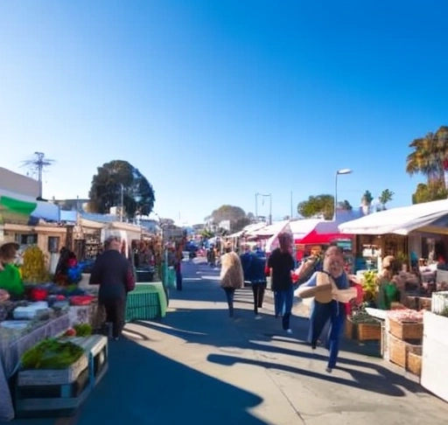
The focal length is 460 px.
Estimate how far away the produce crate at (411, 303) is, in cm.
789.5
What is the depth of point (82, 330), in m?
6.090
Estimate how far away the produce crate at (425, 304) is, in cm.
775.4
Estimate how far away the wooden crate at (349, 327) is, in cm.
777.5
